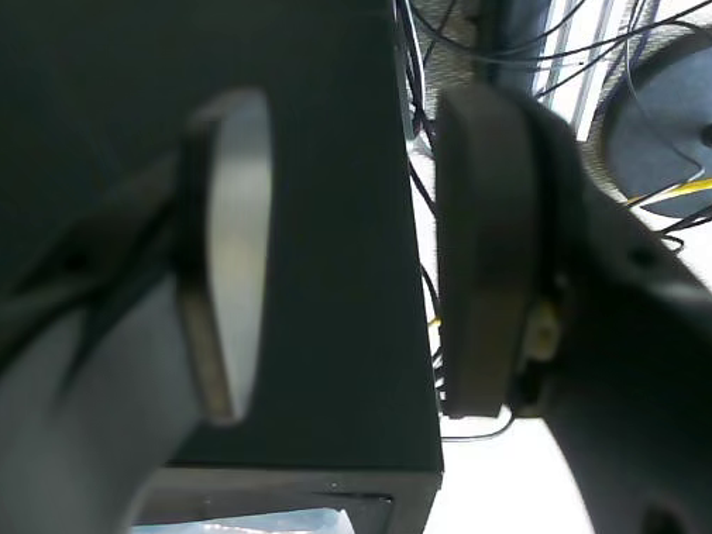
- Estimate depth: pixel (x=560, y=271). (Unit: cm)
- Approximately 9.1 cm
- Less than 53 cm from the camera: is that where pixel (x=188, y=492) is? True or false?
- True
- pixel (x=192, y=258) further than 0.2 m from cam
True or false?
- False
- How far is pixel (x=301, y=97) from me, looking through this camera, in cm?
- Approximately 41.1 cm
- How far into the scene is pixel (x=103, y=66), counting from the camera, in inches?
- Approximately 16.4 in
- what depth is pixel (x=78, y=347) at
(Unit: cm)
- Approximately 8.0 cm
